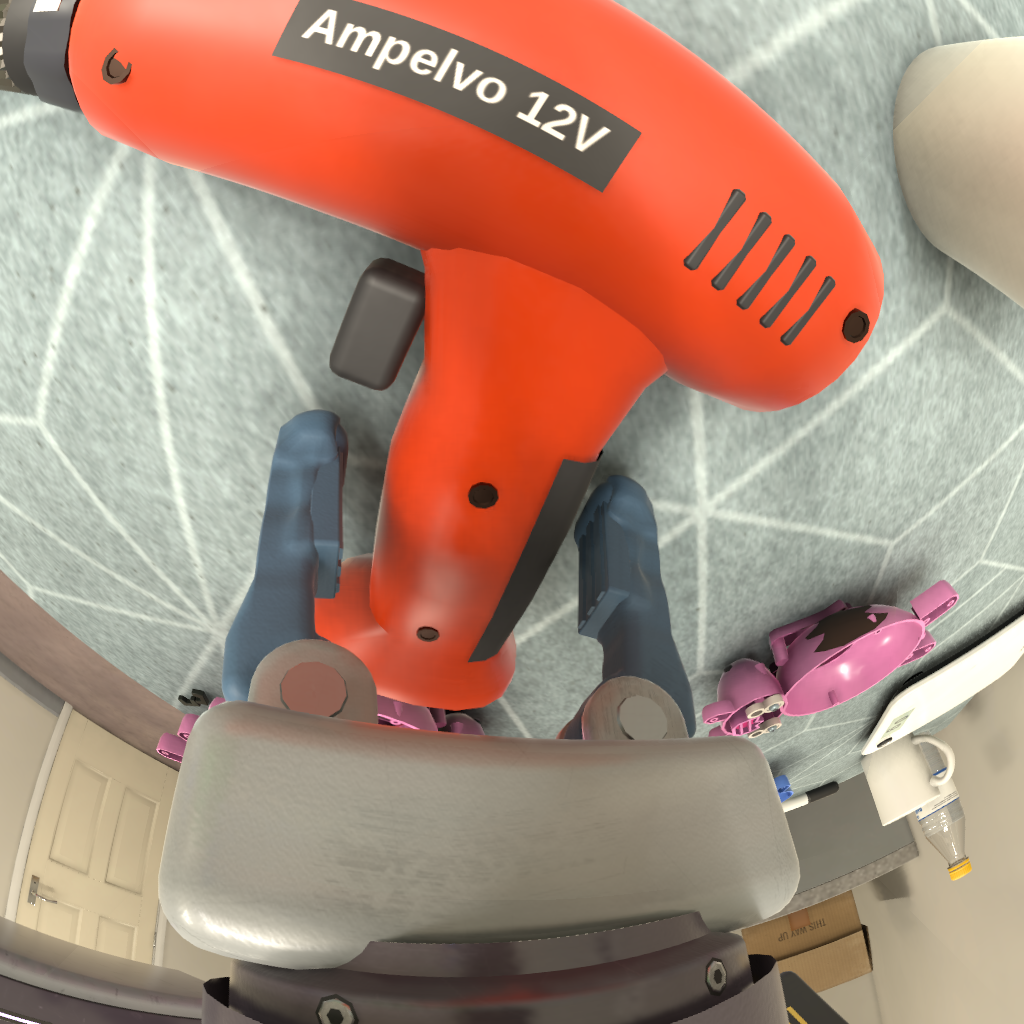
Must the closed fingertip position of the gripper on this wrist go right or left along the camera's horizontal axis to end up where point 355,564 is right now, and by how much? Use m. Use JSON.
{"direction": "left", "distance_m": 0.035}

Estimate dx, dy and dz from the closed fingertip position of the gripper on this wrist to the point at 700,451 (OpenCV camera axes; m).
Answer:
(0.066, -0.010, 0.015)

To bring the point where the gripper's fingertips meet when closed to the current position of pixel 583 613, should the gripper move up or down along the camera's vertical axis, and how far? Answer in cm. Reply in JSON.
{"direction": "down", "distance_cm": 3.0}

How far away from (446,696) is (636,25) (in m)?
0.146

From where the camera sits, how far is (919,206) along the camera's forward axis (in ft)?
0.264

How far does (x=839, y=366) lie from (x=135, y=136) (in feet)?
0.378

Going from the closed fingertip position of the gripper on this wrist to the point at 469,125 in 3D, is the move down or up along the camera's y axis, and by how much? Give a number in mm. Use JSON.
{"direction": "up", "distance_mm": 34}

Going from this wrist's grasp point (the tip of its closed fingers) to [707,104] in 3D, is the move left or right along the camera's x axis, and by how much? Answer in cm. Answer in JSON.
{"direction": "right", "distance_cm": 3.5}

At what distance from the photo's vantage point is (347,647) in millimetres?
121

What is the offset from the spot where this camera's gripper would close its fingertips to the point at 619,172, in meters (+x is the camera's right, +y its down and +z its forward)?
(0.023, -0.031, -0.076)

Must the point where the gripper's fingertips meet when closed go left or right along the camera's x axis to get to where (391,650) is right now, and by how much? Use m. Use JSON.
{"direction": "left", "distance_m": 0.020}

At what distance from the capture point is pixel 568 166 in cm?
4.6

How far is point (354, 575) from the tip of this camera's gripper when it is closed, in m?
0.044

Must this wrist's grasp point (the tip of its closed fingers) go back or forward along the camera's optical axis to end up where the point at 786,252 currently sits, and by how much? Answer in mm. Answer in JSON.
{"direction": "back", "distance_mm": 70}

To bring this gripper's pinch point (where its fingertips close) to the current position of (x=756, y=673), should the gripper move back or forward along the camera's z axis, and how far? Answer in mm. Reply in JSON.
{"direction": "forward", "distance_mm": 77}

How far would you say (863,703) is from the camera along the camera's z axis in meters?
0.308

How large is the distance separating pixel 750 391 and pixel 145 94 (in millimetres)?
102

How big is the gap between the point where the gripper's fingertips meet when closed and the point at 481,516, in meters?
0.031

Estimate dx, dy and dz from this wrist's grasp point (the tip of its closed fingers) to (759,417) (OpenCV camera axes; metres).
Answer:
(0.083, -0.020, 0.009)

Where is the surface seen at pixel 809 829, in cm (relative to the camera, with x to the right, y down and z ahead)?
(65.0, 69.4, 78.7)
